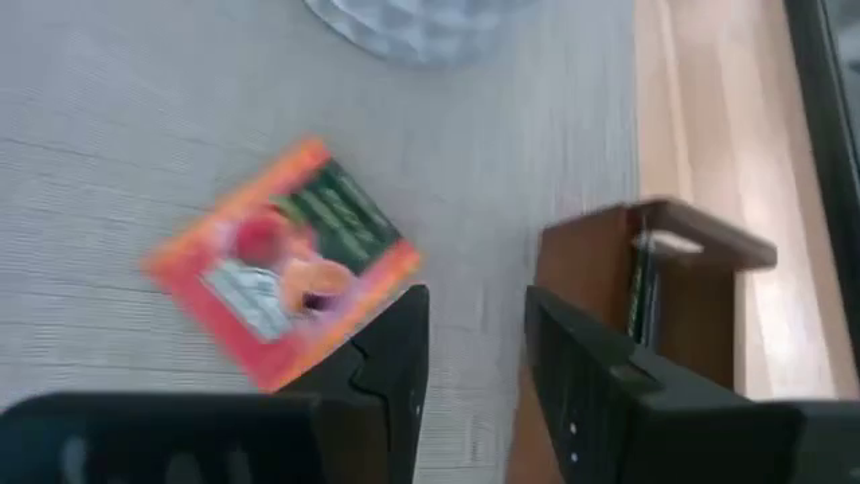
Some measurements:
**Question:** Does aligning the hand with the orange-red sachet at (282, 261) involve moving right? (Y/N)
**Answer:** N.

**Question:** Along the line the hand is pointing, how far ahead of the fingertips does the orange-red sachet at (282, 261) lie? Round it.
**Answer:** 0.05 metres.

